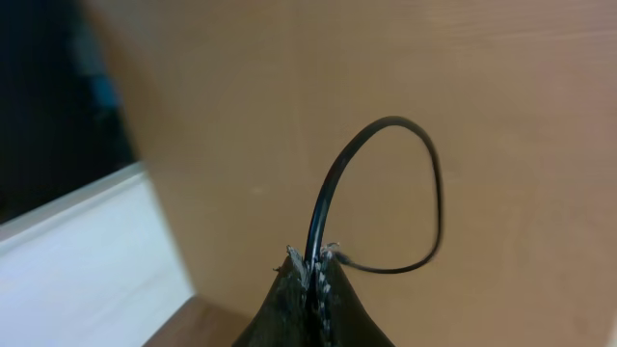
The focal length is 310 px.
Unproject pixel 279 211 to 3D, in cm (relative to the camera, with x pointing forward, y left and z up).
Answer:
(55.8, 4.7, -7.1)

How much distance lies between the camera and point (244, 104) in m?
0.495

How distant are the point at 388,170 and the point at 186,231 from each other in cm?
49.4

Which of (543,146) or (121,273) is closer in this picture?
(543,146)

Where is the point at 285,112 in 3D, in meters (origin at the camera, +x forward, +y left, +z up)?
(0.469, 0.030, 0.089)

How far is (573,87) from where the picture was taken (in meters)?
0.318

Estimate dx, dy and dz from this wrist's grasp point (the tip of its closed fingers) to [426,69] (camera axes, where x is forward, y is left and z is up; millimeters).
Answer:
(272, -143, 155)

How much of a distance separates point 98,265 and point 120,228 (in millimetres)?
80

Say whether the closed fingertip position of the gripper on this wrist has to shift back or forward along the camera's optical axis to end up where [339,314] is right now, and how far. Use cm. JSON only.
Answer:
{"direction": "back", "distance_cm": 3.1}

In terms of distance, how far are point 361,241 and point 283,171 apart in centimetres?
17.0

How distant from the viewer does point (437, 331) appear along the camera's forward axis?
0.519 metres

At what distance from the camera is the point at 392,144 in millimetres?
420

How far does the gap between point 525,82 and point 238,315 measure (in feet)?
2.454

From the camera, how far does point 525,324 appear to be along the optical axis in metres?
0.445

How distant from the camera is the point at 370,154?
439 mm

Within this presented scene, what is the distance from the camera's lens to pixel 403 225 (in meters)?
0.461

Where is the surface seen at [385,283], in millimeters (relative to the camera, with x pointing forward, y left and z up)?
(523, -133, -188)

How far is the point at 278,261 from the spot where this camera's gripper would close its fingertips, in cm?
54.3

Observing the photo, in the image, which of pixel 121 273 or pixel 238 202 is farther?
pixel 121 273

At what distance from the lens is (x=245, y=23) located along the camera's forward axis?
44.0 cm

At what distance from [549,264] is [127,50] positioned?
733 millimetres

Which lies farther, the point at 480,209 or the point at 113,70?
the point at 113,70

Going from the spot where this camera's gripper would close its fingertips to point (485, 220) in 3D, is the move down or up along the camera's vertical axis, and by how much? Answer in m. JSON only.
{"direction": "down", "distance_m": 0.029}

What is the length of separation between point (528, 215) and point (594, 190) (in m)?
0.068

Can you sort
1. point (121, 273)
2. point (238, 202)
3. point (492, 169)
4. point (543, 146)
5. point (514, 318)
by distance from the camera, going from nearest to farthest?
1. point (543, 146)
2. point (492, 169)
3. point (514, 318)
4. point (238, 202)
5. point (121, 273)

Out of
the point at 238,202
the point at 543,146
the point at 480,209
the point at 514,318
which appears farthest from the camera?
the point at 238,202

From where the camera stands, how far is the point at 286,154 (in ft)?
1.638
